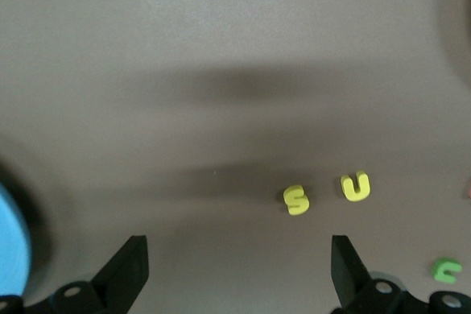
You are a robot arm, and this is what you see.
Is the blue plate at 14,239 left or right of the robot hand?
Left.
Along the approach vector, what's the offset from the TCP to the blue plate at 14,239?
0.093 metres.
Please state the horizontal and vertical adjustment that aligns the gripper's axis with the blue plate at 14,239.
Left by 0.196 metres and down by 0.043 metres.
